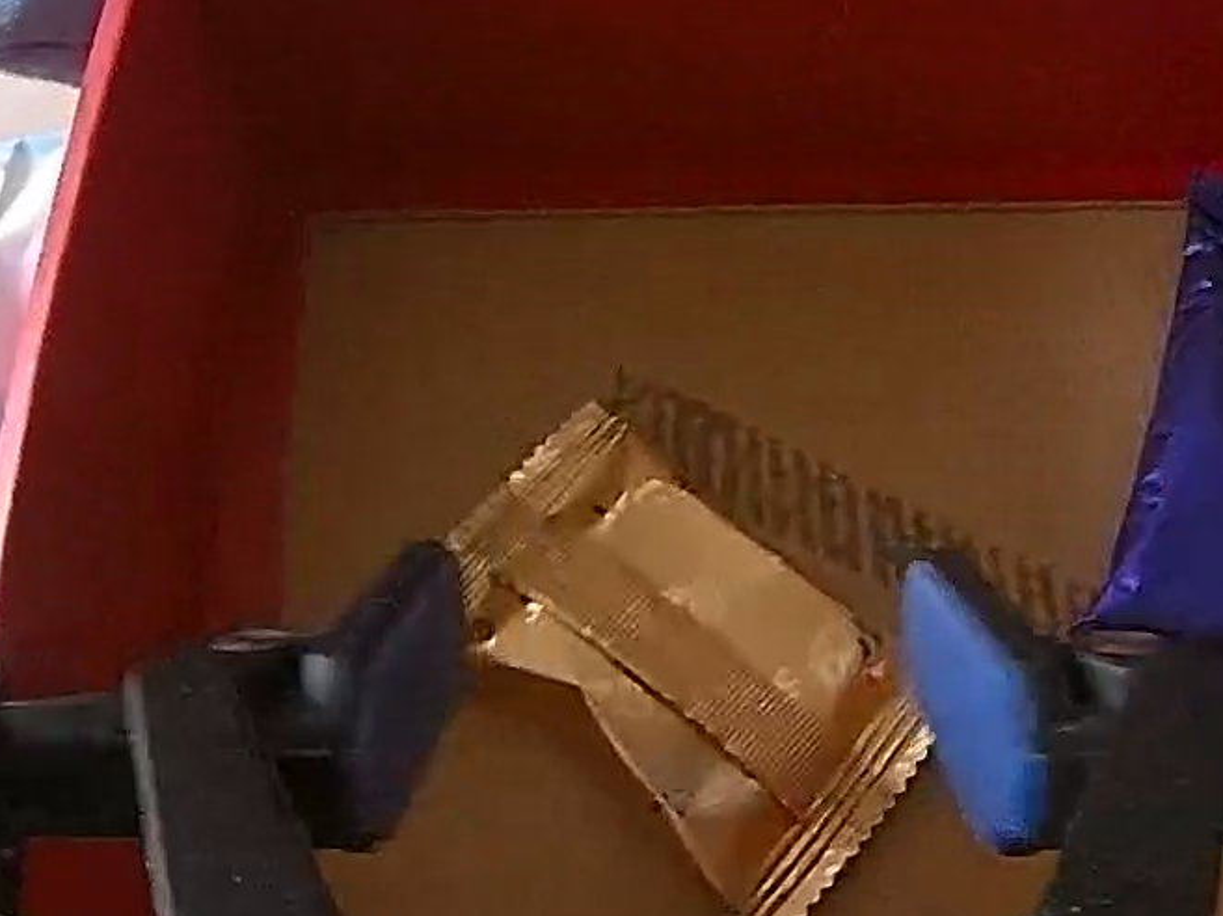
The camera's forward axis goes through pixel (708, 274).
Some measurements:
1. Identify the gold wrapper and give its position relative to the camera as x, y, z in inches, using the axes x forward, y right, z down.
(7.6, 0.3, 2.4)
